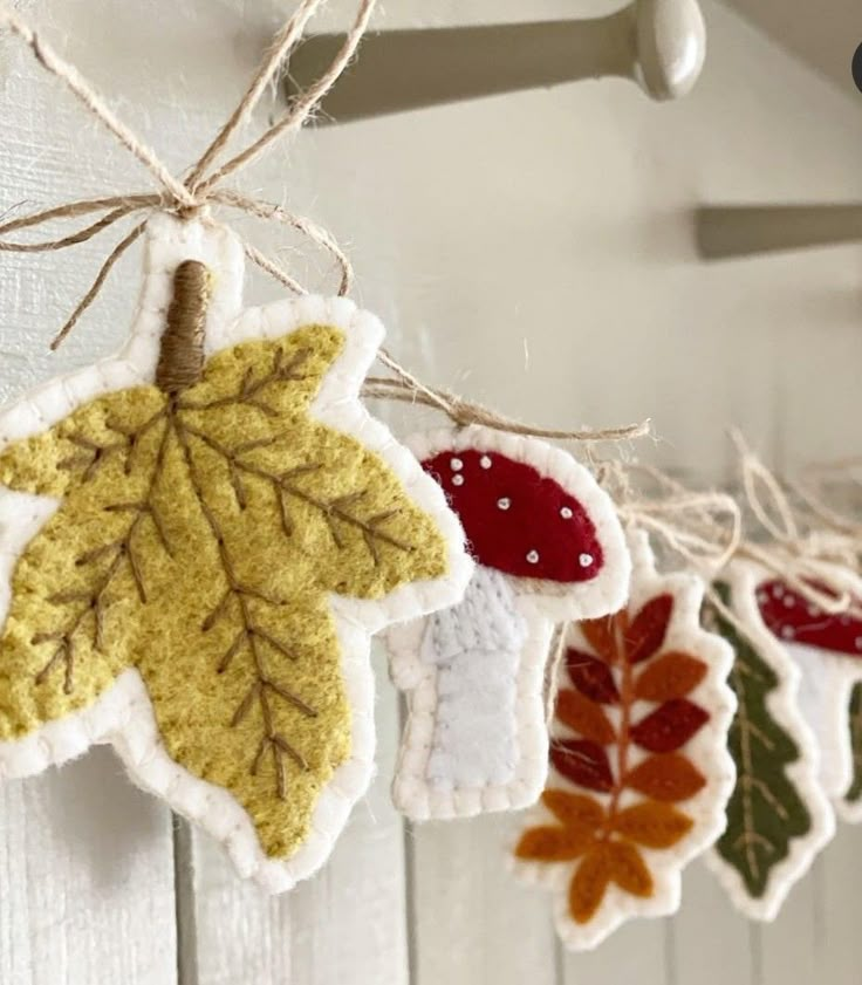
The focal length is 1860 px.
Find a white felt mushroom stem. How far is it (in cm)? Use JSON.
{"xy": [474, 686], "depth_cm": 35.3}
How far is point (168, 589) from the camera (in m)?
0.310
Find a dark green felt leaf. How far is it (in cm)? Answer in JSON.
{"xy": [758, 767], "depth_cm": 45.2}
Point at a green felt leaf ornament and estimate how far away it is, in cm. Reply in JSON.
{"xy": [764, 761], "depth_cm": 45.1}
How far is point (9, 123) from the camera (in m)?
0.343
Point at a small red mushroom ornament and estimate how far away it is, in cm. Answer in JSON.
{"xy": [500, 620], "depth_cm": 35.2}
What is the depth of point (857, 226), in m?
0.566
